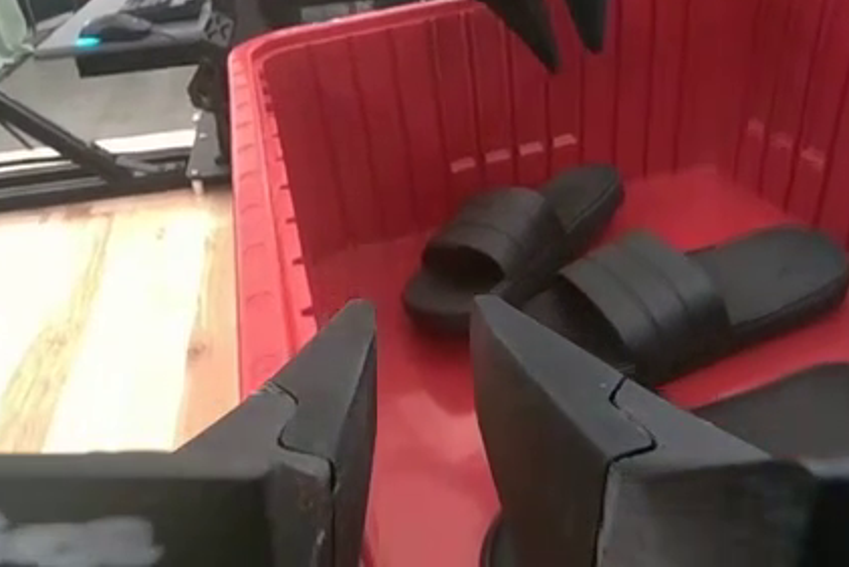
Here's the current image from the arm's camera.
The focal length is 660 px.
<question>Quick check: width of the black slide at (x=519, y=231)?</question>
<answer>3.4 inches.</answer>
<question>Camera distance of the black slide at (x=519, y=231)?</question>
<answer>18.4 inches.</answer>
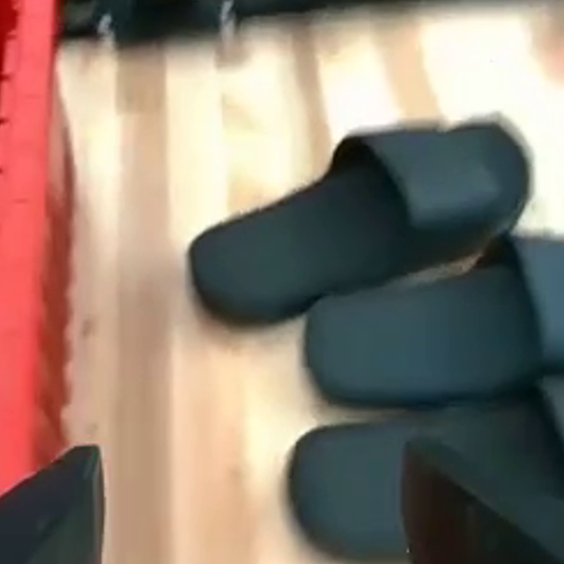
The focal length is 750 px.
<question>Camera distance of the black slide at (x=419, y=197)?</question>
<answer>18.5 inches.</answer>
